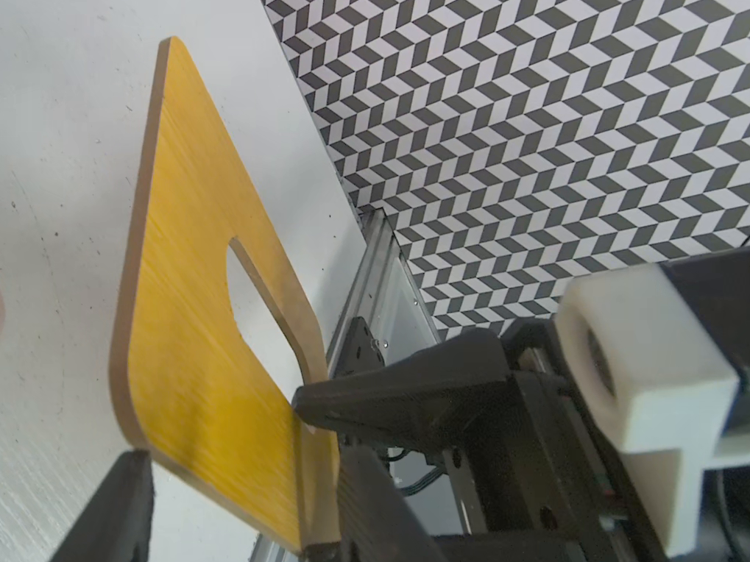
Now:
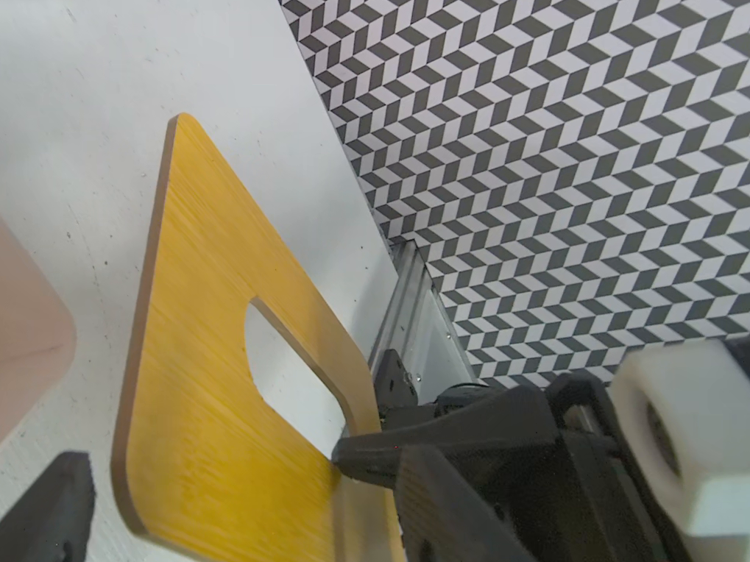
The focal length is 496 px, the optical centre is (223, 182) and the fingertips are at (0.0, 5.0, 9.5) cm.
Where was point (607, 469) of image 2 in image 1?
[557, 407]
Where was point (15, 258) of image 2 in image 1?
out of view
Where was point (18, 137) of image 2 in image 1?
out of view
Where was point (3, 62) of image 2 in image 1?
out of view
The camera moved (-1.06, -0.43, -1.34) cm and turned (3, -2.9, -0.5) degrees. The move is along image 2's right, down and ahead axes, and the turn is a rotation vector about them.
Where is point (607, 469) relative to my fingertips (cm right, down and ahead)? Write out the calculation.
Same point in image 1: (557, 407)
Lens distortion: small, but non-square pixels can throw off triangulation
Depth by eye ≈ 16.6 cm
Right of the camera ≈ 12.8 cm
Down from the camera ≈ 9.0 cm
Offset = (right, down, depth) − fingertips = (12.8, 9.0, 16.6) − (0.0, 5.0, 9.5) = (12.8, 4.0, 7.1) cm
Between the fingers? no
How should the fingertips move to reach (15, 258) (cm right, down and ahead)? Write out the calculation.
Same point in image 1: out of view, so can't triangulate
Depth by eye ≈ 15.6 cm
Right of the camera = (x − centre x) × depth / focal length = (15 − 223) × 15.6 / 496 = -6.5 cm
Down from the camera = (y − centre y) × depth / focal length = (258 − 182) × 15.6 / 496 = 2.4 cm
Offset = (right, down, depth) − fingertips = (-6.5, 2.4, 15.6) − (0.0, 5.0, 9.5) = (-6.5, -2.6, 6.1) cm
Between the fingers? no
